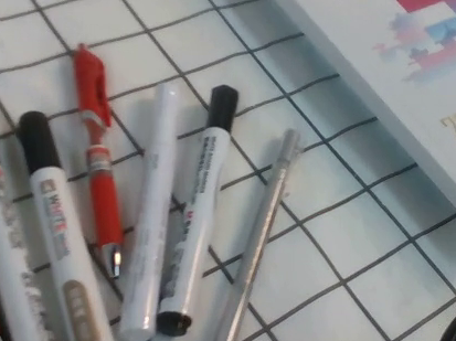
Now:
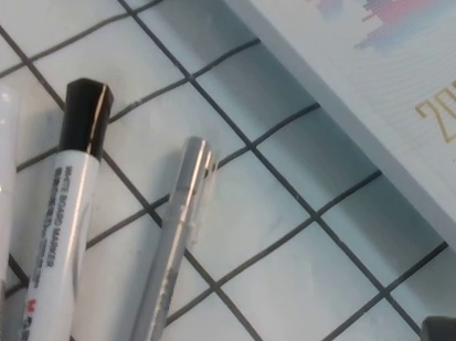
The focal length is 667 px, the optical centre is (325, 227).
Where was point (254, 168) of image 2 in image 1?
[327, 155]
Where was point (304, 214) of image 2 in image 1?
[359, 186]
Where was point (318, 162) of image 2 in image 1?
[370, 155]
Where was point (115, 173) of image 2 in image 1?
[236, 149]
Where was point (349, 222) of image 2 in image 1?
[389, 194]
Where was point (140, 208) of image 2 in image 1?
[252, 171]
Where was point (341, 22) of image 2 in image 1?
[392, 64]
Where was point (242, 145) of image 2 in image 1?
[319, 140]
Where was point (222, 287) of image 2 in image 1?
[304, 224]
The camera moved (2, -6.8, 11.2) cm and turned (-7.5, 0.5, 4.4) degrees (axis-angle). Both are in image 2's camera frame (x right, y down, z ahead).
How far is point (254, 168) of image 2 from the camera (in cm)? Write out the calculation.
Match in image 1: (327, 155)
Lens distortion: small
Without the rotation = (327, 155) rotated by (7.5, -0.5, -4.4) degrees = (312, 65)
Disparity in y = 65 - 168 = -103 px
Pixels from centre = 65 - 227 = -162 px
Depth = (focal length * move down - pixels from centre * move ahead) / disparity = (667 * (-6.8) - (-162) * 11.2) / (-103) = (-4535.6 - (-1814.4)) / (-103) = -2721.2 / (-103) = 26.4 cm
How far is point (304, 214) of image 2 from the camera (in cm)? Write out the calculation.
Match in image 1: (359, 186)
Lens distortion: small
Without the rotation = (359, 186) rotated by (7.5, -0.5, -4.4) degrees = (347, 95)
Disparity in y = 95 - 214 = -119 px
Pixels from centre = 95 - 227 = -132 px
Depth = (focal length * move down - pixels from centre * move ahead) / disparity = (667 * (-6.8) - (-132) * 11.2) / (-119) = (-4535.6 - (-1478.4)) / (-119) = -3057.2 / (-119) = 25.7 cm
